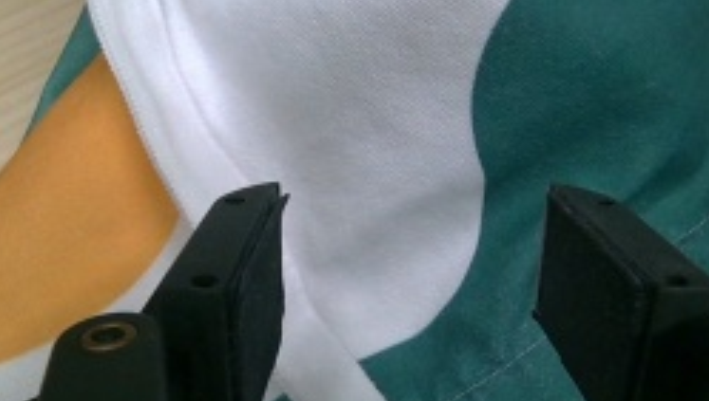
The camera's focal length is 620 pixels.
Which one is deeper in the image, pixel (132, 322) or pixel (687, 49)? pixel (687, 49)
Tell me which of pixel (662, 191) and pixel (667, 382) is more distant from the lens. pixel (662, 191)
Which is closer to the camera if you compare pixel (95, 331) and pixel (212, 41)? pixel (95, 331)
Depth estimate for pixel (496, 157), please. I need it in meters. Leave out the unit. 0.167
What's the as-the-crow-flies distance from pixel (662, 191) to pixel (95, 331) (meters)? Leave out the unit. 0.168
